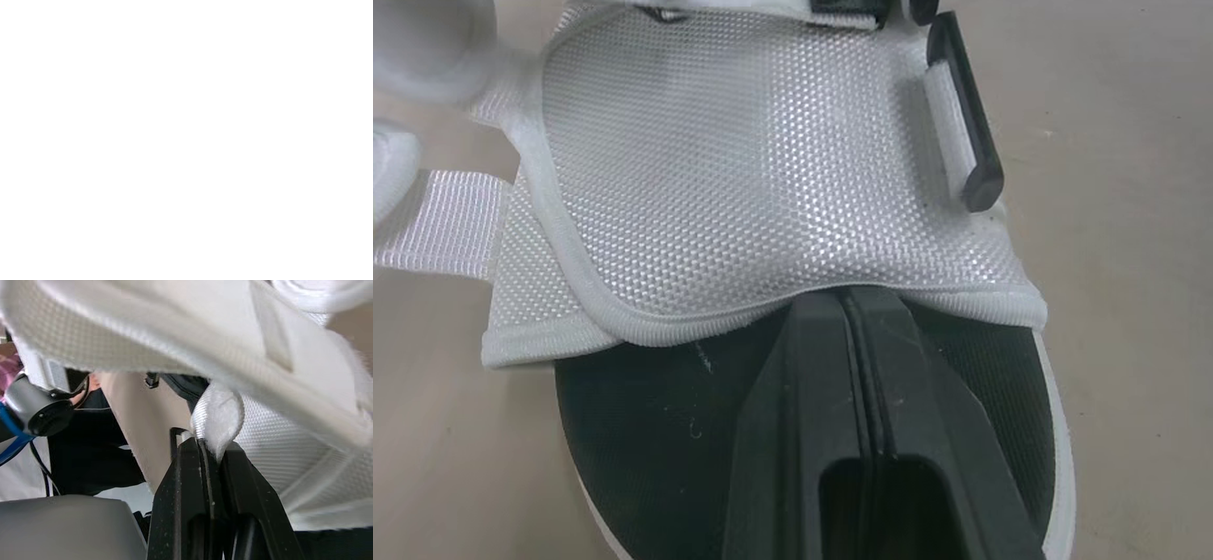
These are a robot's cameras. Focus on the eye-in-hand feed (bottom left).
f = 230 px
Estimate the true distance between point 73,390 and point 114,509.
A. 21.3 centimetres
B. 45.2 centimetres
A. 21.3 centimetres
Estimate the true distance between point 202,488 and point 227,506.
0.8 centimetres
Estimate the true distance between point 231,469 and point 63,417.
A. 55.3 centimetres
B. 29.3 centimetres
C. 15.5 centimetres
B. 29.3 centimetres
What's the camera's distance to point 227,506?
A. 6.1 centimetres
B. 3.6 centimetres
A. 6.1 centimetres
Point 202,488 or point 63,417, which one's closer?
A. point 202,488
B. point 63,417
A. point 202,488
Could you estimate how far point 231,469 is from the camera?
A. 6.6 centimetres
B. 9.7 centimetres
A. 6.6 centimetres
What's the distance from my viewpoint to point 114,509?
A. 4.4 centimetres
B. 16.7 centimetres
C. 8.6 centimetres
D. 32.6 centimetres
D. 32.6 centimetres
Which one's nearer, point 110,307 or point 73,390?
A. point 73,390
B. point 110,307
B. point 110,307
